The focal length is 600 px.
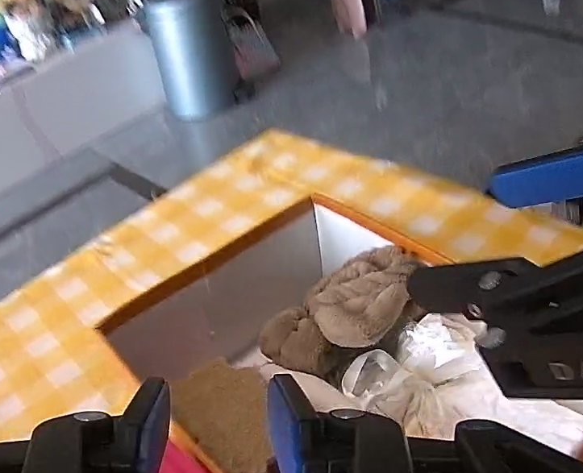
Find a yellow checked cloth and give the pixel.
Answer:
(22, 338)

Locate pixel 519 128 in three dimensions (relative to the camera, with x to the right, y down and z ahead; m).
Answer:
(0.630, -0.293, 1.549)

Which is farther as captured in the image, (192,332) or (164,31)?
(164,31)

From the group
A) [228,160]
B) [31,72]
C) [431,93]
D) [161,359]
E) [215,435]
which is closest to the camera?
[215,435]

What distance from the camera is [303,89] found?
1898 millimetres

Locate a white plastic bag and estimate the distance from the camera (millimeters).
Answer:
(430, 371), 372 millimeters

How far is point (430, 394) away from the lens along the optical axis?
1.210 feet

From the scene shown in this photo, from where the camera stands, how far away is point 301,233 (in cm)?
49.0

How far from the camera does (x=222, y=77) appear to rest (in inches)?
71.50

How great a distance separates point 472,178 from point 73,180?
108.8cm

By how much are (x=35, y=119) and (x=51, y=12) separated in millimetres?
369

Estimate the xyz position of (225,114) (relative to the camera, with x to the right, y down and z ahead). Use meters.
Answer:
(-0.201, -0.382, 1.837)

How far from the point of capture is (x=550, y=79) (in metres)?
1.768

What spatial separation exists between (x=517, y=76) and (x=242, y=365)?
1650 millimetres

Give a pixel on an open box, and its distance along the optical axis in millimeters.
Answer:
[272,266], 479 millimeters

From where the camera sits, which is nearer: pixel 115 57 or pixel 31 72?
pixel 31 72

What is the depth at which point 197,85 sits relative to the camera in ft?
5.867

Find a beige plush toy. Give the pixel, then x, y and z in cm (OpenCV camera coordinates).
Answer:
[356,290], at (4.3, 3.5, 38.8)

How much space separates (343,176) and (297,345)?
0.331m

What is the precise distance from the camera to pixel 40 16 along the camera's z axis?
1646mm

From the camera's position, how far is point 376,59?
6.638ft
